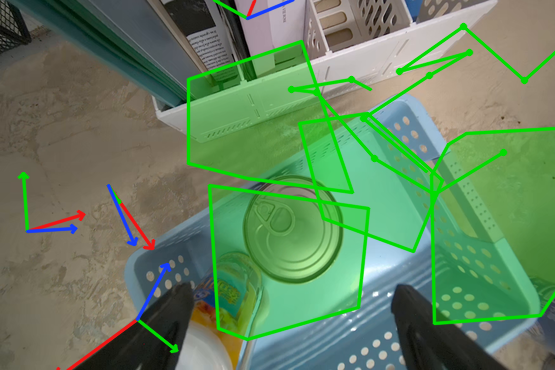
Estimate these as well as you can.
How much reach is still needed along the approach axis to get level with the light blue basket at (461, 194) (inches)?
3.8 inches
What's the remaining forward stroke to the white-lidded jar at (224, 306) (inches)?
1.4 inches
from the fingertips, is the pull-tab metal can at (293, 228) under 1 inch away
No
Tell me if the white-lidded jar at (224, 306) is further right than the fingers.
No
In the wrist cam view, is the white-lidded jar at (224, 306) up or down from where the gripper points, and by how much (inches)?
Down by 2.4 inches
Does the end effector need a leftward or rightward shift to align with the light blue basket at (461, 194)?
Right
